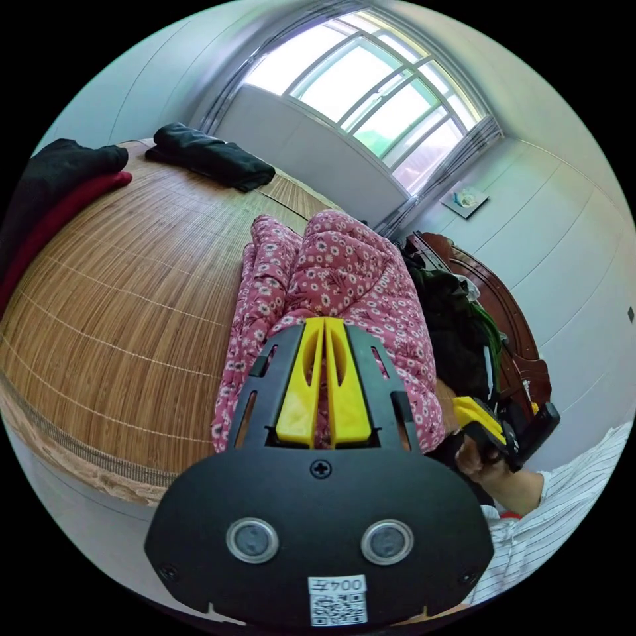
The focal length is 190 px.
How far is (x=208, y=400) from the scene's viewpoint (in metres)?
0.165

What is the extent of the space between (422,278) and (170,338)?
1.006m

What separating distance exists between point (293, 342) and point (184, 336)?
0.543 feet

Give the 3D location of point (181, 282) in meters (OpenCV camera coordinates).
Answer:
(-0.196, -0.060, 0.216)

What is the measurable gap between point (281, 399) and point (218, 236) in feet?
1.226

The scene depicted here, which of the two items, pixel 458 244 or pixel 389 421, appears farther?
pixel 458 244

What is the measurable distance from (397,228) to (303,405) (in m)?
2.776

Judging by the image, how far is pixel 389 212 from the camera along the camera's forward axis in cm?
214.3

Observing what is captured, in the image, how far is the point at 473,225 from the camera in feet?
4.913

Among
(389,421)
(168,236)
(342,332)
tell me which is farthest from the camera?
(168,236)

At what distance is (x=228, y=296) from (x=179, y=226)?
0.196 metres

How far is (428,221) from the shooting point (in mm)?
2022

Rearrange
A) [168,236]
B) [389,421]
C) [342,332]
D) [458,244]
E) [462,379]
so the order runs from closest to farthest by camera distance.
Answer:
[389,421]
[342,332]
[168,236]
[462,379]
[458,244]

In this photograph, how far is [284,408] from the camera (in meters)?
0.070

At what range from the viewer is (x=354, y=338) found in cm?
10.5

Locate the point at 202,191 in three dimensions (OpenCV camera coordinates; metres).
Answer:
(-0.326, -0.369, 0.375)

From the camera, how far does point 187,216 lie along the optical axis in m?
0.292

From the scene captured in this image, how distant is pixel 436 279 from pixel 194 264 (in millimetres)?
927

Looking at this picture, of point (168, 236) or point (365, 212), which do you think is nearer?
point (168, 236)

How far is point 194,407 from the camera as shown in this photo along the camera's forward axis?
0.496 ft

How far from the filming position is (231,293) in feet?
0.870

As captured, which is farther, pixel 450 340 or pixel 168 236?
pixel 450 340

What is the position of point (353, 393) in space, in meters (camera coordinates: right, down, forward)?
(0.014, 0.029, 0.076)
